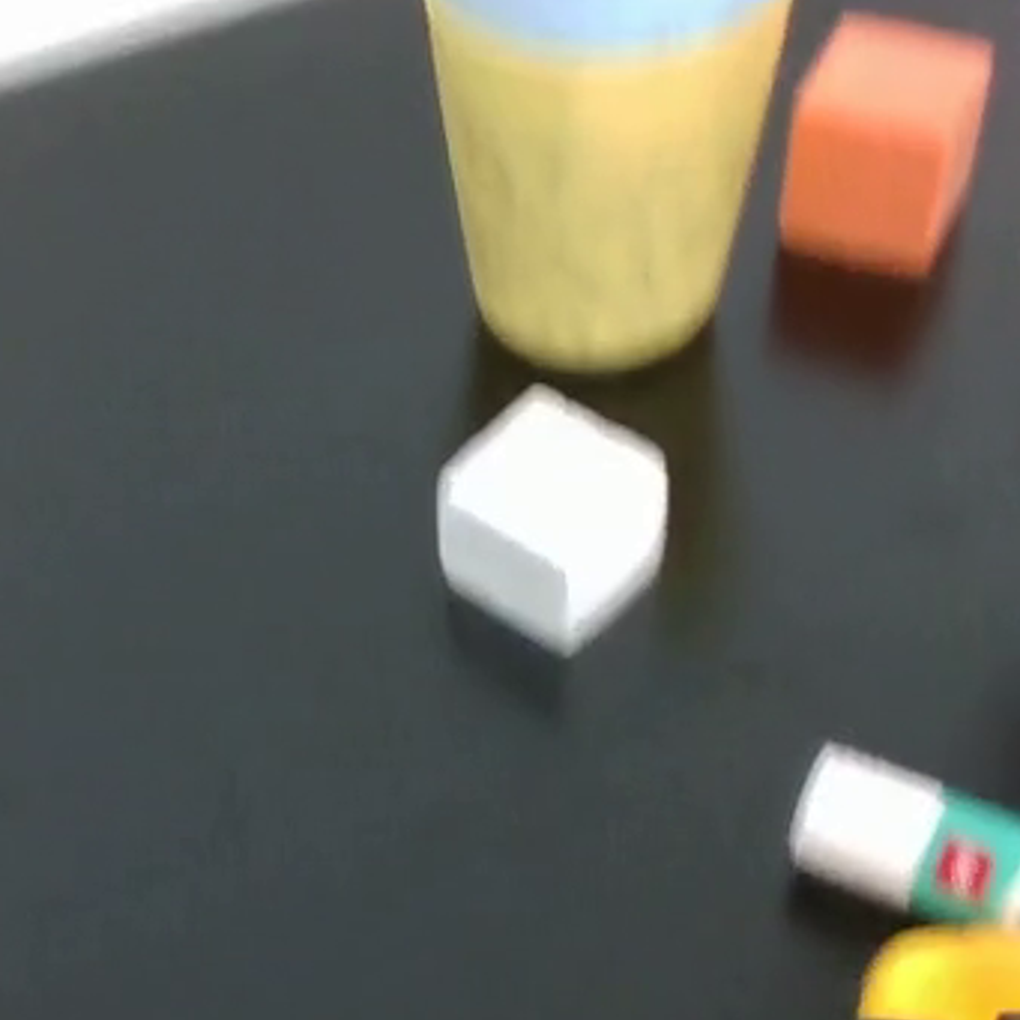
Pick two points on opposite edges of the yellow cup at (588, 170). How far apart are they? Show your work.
Actual size ≈ 6.9 cm
Opposite edges: (454, 176), (752, 164)
Size in pixels = √((752 − 454)² + (176 − 164)²) = 298 px
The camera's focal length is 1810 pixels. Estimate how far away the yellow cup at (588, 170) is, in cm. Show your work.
Distance from the camera = focal length × actual size / size in pixels = 1810 × 6.9 / 298 = 41.9 cm
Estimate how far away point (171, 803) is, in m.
0.385
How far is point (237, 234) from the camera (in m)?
0.524
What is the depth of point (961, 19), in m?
0.561
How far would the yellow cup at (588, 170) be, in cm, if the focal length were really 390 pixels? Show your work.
Distance from the camera = focal length × actual size / size in pixels = 390 × 6.9 / 298 = 9.0 cm
